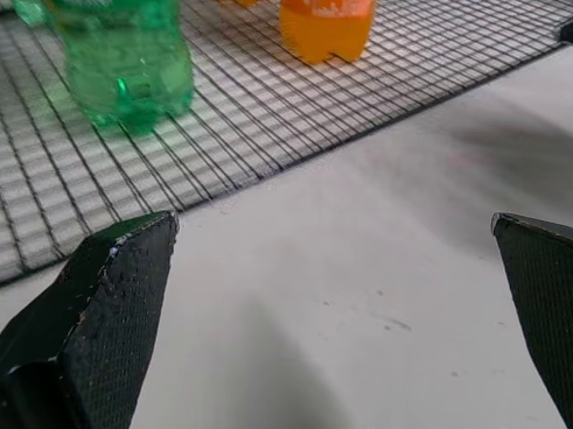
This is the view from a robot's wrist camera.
Q: Give an estimate of the distance between the surface at [160, 132] and the surface at [212, 34]. (in inches)
A: 4.7 inches
Q: In this image, which is closer: the surface at [212, 34] or the surface at [6, 156]?
A: the surface at [6, 156]
Q: I'm checking: the surface at [51, 69] further than 16 inches from the camera?
A: no
Q: What is the depth value of the surface at [257, 407], in inches?
A: 5.5 inches
